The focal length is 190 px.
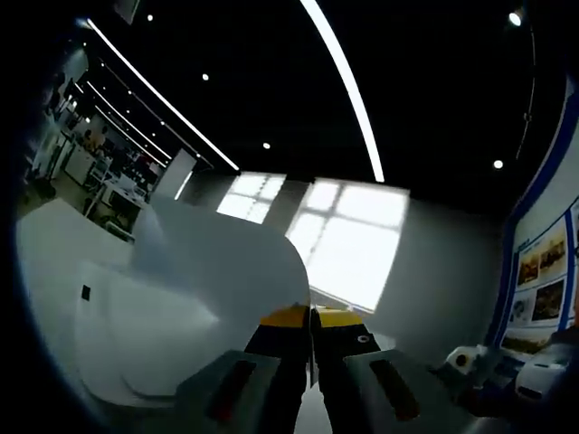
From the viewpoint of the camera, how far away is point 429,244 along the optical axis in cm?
214.6

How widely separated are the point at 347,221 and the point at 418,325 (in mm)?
1818

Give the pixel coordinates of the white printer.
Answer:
(118,334)

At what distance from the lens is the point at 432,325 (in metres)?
1.652

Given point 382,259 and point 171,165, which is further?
point 171,165

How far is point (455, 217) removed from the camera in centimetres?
211.2

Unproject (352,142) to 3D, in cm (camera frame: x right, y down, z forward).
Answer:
(66.3, -108.0, 255.2)

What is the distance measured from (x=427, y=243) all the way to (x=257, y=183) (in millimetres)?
3628

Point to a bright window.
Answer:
[358, 240]

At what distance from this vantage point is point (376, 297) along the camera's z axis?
7.075 ft

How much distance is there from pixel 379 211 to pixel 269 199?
7.119 feet

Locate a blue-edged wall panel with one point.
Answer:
[543, 288]

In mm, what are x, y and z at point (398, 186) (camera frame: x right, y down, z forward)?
(1459, -485, 2751)

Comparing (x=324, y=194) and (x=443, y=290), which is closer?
(x=443, y=290)

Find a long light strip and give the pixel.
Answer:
[348,87]

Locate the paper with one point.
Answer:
(231, 271)

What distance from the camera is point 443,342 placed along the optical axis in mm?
1466

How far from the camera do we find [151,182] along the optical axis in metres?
4.277

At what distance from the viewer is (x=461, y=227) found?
2009mm

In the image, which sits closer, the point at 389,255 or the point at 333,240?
the point at 389,255

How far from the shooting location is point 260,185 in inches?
163.38

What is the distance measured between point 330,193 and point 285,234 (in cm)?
104.1
